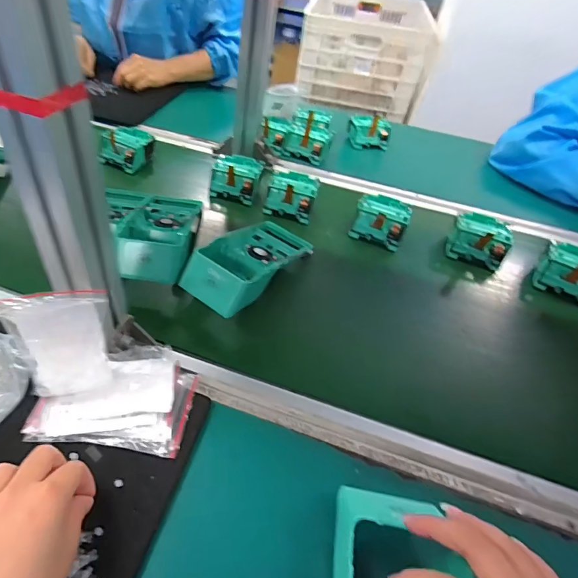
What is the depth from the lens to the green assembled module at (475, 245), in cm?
57.7
